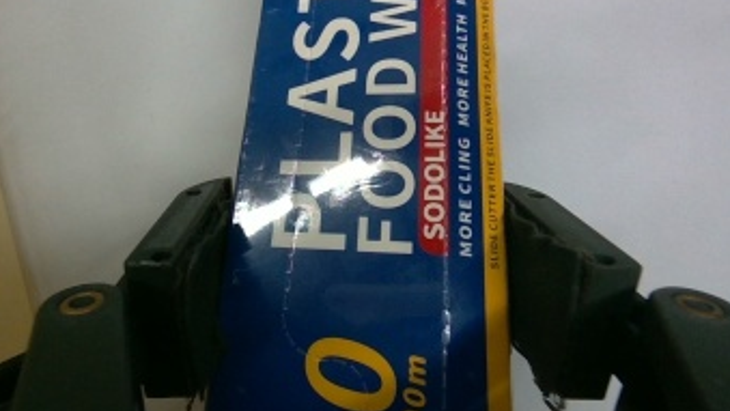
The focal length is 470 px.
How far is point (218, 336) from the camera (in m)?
0.086
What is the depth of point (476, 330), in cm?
8.1
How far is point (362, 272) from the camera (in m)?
0.087
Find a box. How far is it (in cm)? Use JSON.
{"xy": [365, 371], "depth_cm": 8.1}
